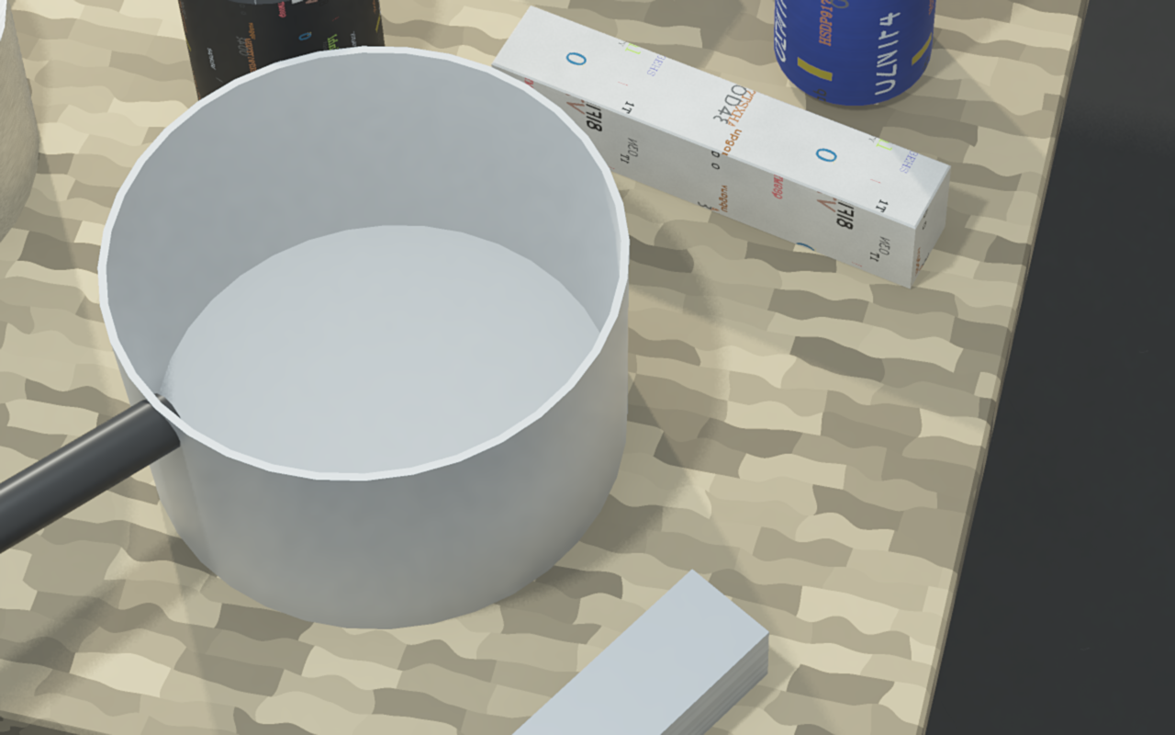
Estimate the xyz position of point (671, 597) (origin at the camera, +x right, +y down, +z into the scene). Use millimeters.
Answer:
(32, 87, 1268)

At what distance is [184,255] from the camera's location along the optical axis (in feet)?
4.423

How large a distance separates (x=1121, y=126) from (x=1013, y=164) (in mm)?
1102

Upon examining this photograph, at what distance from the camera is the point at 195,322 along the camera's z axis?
4.528ft

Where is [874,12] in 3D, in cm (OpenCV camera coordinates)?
(11.8, -14.6, 137.8)

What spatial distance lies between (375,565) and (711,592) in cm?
12.7

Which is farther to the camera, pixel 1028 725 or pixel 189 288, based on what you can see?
pixel 1028 725

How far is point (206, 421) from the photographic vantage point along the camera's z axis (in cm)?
135.3

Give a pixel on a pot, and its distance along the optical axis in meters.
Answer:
(362, 338), 1.373 meters

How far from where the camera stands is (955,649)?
2.254 meters

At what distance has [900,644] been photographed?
4.238 ft

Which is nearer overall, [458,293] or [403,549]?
[403,549]

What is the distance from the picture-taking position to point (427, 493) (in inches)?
48.03

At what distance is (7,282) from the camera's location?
1.399m

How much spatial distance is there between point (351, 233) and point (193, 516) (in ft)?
0.561

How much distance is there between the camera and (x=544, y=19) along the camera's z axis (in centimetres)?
141.2

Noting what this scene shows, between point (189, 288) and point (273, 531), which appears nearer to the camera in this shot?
point (273, 531)

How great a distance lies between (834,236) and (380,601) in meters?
0.250
